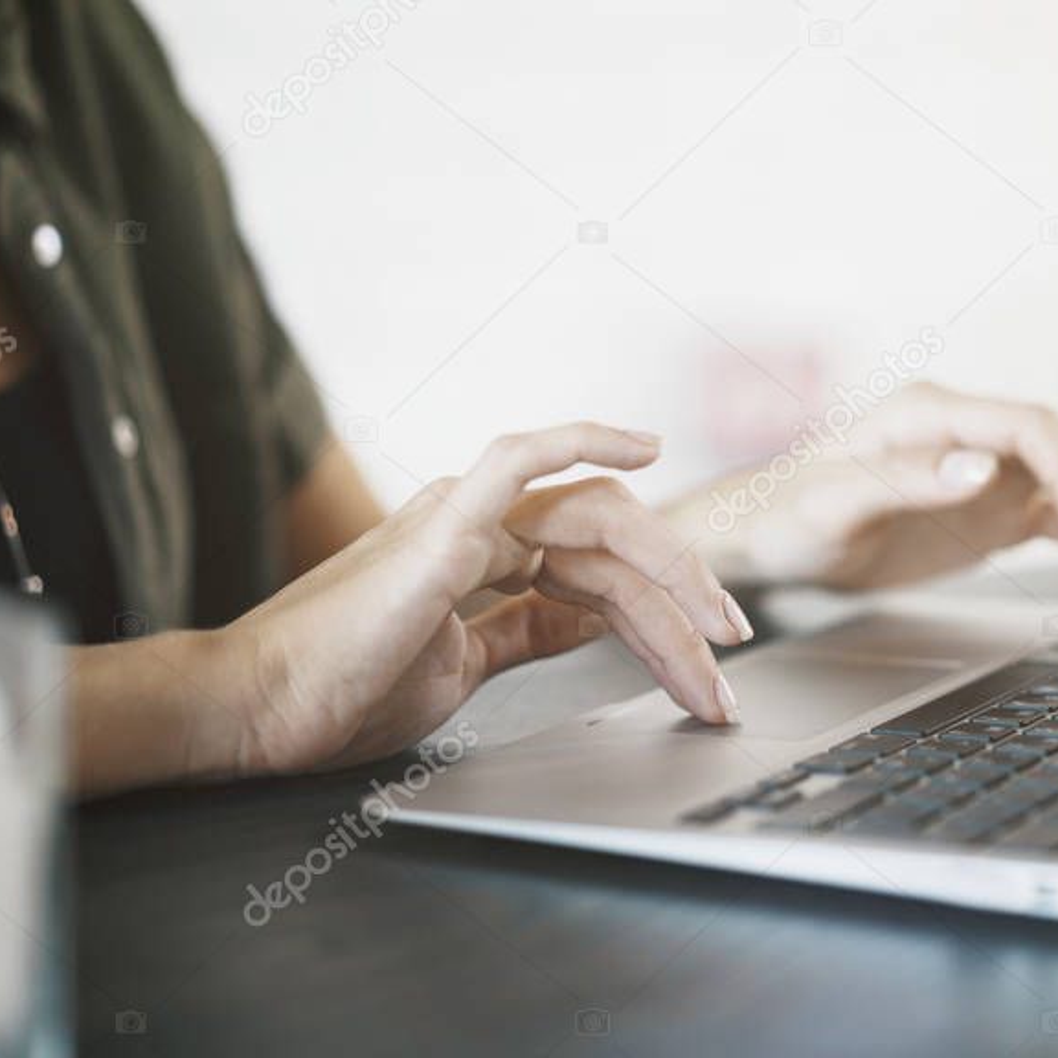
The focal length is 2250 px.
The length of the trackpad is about 5.0 inches.
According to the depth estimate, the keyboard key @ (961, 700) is 30.1 inches from the camera.
